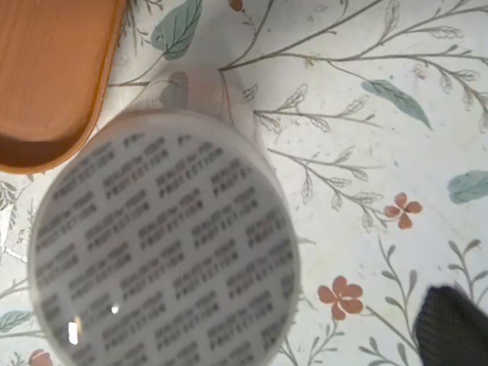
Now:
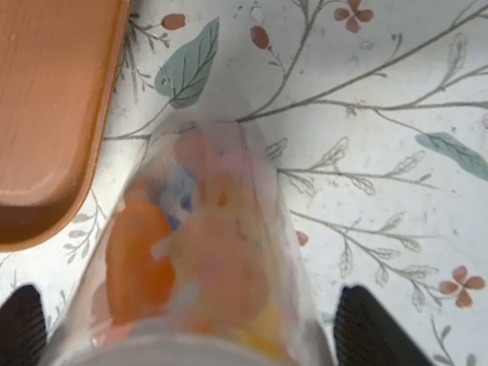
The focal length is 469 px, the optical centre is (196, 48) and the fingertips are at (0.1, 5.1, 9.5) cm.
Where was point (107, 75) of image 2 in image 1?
[113, 32]
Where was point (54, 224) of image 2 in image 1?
[67, 152]
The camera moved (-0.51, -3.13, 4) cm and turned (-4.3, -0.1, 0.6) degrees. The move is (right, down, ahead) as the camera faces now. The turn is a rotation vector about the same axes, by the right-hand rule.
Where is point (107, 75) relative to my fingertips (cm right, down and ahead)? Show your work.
Same point in image 1: (113, 32)
Lens distortion: small
With the camera's turn undone = (113, 32) rotated by (4.3, 0.1, -0.6) degrees = (113, -3)
Disparity in y = -3 - 75 = -78 px
Pixels from centre = -3 - 48 = -51 px
Depth = (focal length * move down - pixels from centre * move ahead) / disparity = (469 * (-3.13) - (-51) * 4) / (-78) = (-1467.97 - (-204)) / (-78) = -1263.97 / (-78) = 16.2 cm
Right of the camera = (x - centre x) * depth / focal length = (107 - 196) * 16.2 / 469 = -3.1 cm
Down from the camera = (y - centre y) * depth / focal length = (75 - 48) * 16.2 / 469 = 0.9 cm
From the fingertips = (right, down, depth) - fingertips = (-3.1, 0.9, 16.2) - (0.1, 5.1, 9.5) = (-3.2, -4.2, 6.7) cm
Between the fingers? no
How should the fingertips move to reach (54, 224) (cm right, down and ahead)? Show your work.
Same point in image 1: (67, 152)
Lens distortion: small
With the camera's turn undone = (67, 152) rotated by (4.3, 0.1, -0.6) degrees = (71, 117)
Disparity in y = 117 - 224 = -107 px
Pixels from centre = 117 - 48 = 69 px
Depth = (focal length * move down - pixels from centre * move ahead) / disparity = (469 * (-3.13) - 69 * 4) / (-107) = (-1467.97 - 276) / (-107) = -1743.97 / (-107) = 16.3 cm
Right of the camera ~ -5.0 cm
Down from the camera ~ 5.7 cm
From the fingertips = (right, down, depth) - fingertips = (-5.0, 5.7, 16.3) - (0.1, 5.1, 9.5) = (-5.1, 0.6, 6.8) cm
Between the fingers? no
